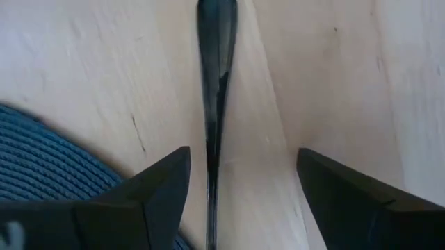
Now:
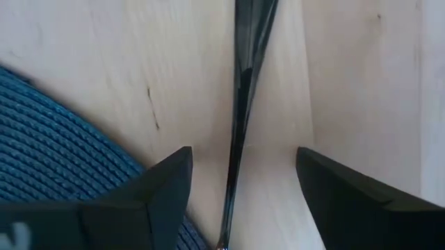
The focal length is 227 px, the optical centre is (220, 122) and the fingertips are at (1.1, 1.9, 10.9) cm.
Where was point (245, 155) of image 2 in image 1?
[224, 171]
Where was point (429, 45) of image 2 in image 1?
[392, 51]
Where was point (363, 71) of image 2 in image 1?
[328, 80]
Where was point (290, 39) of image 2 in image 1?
[253, 59]
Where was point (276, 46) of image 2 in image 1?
[240, 66]
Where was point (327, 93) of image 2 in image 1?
[295, 106]
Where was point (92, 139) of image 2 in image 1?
[90, 165]
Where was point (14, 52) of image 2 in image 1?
[27, 98]
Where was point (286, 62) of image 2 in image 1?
[251, 79]
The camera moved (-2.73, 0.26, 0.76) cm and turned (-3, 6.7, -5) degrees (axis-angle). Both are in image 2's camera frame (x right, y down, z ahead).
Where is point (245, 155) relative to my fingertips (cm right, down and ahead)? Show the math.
Same point in image 1: (224, 171)
Lens distortion: small
Corrected for the turn = (224, 171) rotated by (3, -6.7, 5) degrees = (194, 158)
Disparity in x = 194 − 245 = -51 px
Pixels from centre = 194 − 220 = -26 px
Depth = (focal length × move right − pixels from centre × move ahead) / disparity = (227 × (-2.73) − (-26) × 0.76) / (-51) = (-619.71 − (-19.76)) / (-51) = -599.95 / (-51) = 11.8 cm
Right of the camera = (x − centre x) × depth / focal length = (245 − 220) × 11.8 / 227 = 1.3 cm
Down from the camera = (y − centre y) × depth / focal length = (155 − 122) × 11.8 / 227 = 1.7 cm
Offset = (right, down, depth) − fingertips = (1.3, 1.7, 11.8) − (1.1, 1.9, 10.9) = (0.2, -0.2, 0.9) cm
Would the fingertips close on that exact spot? maybe
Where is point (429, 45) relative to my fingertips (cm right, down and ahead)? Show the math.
Same point in image 1: (392, 51)
Lens distortion: small
Corrected for the turn = (392, 51) rotated by (3, -6.7, 5) degrees = (361, 57)
Disparity in x = 361 − 429 = -68 px
Pixels from centre = 361 − 220 = 141 px
Depth = (focal length × move right − pixels from centre × move ahead) / disparity = (227 × (-2.73) − 141 × 0.76) / (-68) = (-619.71 − 107.16) / (-68) = -726.87 / (-68) = 10.7 cm
Right of the camera = (x − centre x) × depth / focal length = (429 − 220) × 10.7 / 227 = 9.9 cm
Down from the camera = (y − centre y) × depth / focal length = (45 − 122) × 10.7 / 227 = -3.6 cm
Offset = (right, down, depth) − fingertips = (9.9, -3.6, 10.7) − (1.1, 1.9, 10.9) = (8.8, -5.5, -0.2) cm
Would the fingertips close on that exact spot? no
